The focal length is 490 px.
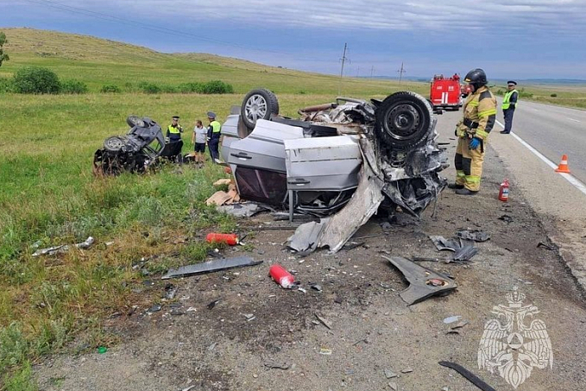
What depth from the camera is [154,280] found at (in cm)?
428

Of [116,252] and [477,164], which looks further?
[477,164]

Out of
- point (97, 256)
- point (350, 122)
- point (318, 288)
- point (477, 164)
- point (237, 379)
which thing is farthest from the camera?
point (477, 164)

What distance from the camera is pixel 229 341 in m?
3.31

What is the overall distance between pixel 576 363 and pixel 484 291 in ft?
3.40

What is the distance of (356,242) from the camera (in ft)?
16.6

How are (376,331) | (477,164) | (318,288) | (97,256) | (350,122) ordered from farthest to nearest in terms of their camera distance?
(477,164)
(350,122)
(97,256)
(318,288)
(376,331)

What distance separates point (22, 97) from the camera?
2962 centimetres

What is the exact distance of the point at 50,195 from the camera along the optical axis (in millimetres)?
7855

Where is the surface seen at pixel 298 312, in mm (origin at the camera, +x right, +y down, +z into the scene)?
(39, 886, 3694)

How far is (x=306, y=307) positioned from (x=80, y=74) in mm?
55584

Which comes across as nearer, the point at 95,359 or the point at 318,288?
the point at 95,359

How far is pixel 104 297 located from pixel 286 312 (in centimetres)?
147

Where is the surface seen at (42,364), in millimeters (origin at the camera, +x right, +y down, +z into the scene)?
(-1596, 1078, 3098)

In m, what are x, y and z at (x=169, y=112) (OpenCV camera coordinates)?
(-6.04, -4.06, 23.74)

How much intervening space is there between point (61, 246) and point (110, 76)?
173 feet

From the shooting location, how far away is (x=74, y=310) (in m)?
3.73

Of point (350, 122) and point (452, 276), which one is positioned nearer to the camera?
point (452, 276)

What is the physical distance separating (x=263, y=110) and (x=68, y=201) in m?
2.94

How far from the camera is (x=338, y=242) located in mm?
4884

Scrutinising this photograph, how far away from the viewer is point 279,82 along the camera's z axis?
232 feet

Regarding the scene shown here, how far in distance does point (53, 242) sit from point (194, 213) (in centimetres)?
161

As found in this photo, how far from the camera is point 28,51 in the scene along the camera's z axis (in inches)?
3021
